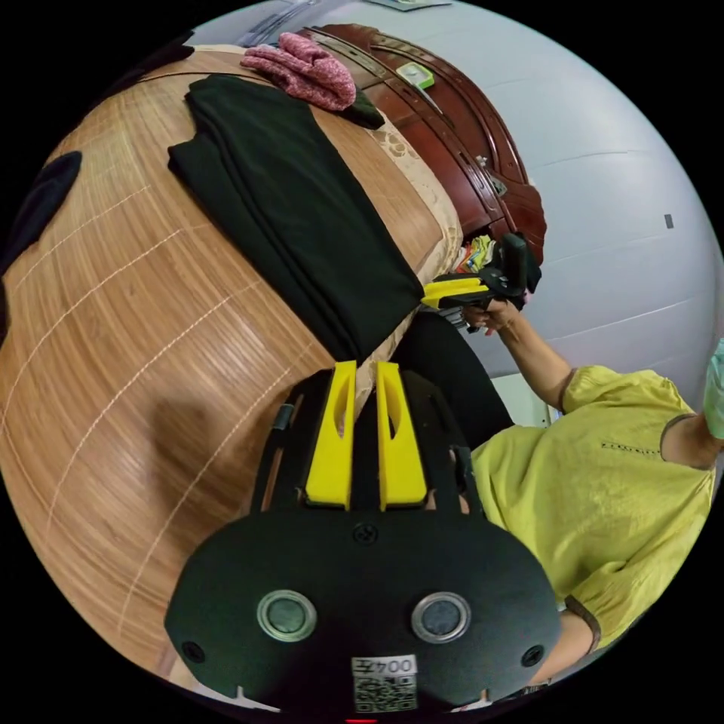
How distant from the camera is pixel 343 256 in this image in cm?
28.2

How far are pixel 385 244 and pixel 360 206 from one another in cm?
9.9

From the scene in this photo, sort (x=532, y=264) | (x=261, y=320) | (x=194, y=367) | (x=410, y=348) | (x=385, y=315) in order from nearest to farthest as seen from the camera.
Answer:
(x=194, y=367) → (x=261, y=320) → (x=385, y=315) → (x=410, y=348) → (x=532, y=264)

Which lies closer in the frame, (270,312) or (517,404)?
(270,312)

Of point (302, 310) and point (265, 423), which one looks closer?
point (265, 423)

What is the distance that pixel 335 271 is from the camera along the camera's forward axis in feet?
0.867

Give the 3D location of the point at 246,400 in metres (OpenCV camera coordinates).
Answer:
(-0.099, 0.026, 0.162)

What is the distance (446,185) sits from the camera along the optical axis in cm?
92.8

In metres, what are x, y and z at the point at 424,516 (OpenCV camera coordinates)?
(0.017, 0.041, 0.050)

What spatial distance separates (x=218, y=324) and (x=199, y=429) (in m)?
0.088

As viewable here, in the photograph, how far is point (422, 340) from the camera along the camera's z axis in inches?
19.04

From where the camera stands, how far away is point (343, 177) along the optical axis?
33.8cm

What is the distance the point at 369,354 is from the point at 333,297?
87 millimetres

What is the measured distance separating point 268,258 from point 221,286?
0.203ft

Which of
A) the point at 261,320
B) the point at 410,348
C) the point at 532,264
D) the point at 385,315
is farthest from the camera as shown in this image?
the point at 532,264

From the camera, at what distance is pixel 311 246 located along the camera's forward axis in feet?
0.784

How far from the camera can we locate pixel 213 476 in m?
0.127

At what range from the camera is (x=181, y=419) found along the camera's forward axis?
121mm

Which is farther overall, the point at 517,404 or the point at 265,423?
the point at 517,404

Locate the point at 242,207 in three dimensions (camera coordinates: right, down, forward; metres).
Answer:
(-0.137, -0.183, 0.174)

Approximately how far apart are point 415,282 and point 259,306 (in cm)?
32.7

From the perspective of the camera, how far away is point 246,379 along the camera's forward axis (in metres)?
0.165

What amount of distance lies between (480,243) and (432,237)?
0.543m
